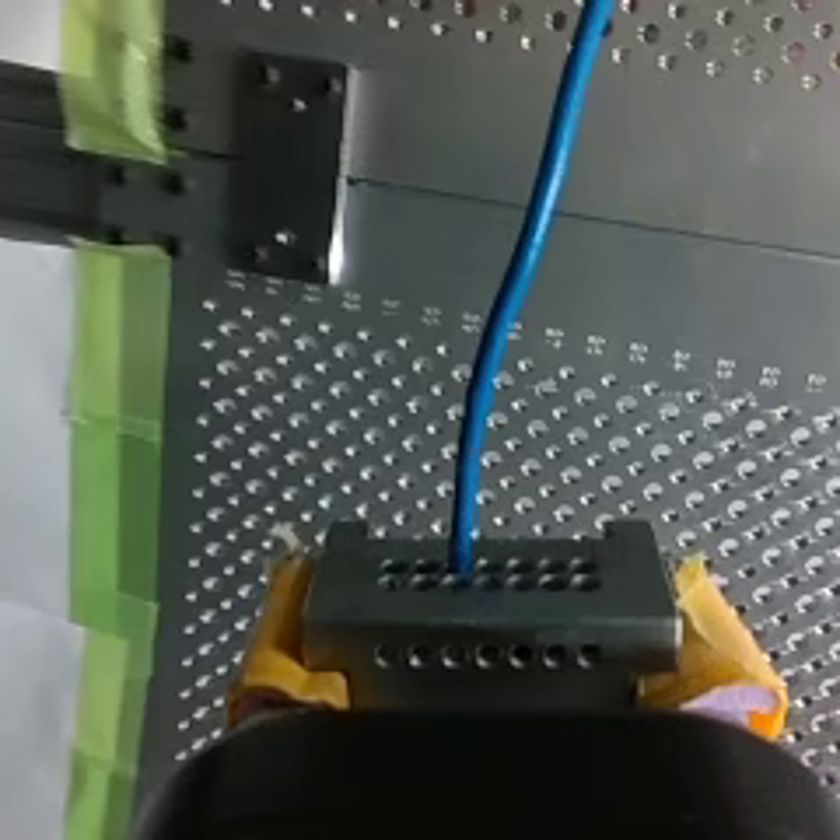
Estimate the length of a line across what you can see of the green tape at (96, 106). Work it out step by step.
Physical size ≈ 4.7 cm
Edges: (61, 82), (159, 82)
Size in pixels = 159 − 61 = 98 px
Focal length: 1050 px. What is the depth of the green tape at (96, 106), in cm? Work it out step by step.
Distance from the camera = focal length × physical size ÷ size in pixels = 1050 × 4.7 ÷ 98 = 50.4 cm
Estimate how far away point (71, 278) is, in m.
0.534
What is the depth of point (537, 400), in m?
0.503
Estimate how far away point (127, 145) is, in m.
0.506
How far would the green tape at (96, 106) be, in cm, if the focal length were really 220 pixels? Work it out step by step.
Distance from the camera = focal length × physical size ÷ size in pixels = 220 × 4.7 ÷ 98 = 10.6 cm
